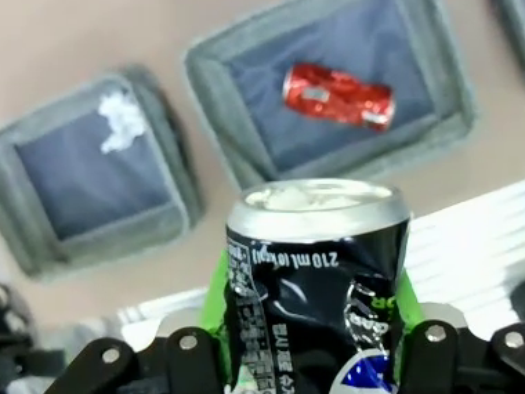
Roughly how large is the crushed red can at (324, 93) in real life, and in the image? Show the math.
Physical size ≈ 12.5 cm
Endpoints: (285, 83), (393, 112)
Size in the image = √((393 - 285)² + (112 - 83)²) = 112 px
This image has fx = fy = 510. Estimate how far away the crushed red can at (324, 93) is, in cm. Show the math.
Distance = focal length × physical size / size in the image = 510 × 12.5 / 112 = 56.9 cm
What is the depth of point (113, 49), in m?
0.631
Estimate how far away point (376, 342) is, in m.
0.118
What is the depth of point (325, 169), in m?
0.630
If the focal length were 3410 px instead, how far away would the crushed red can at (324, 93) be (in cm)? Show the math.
Distance = focal length × physical size / size in the image = 3410 × 12.5 / 112 = 380.6 cm
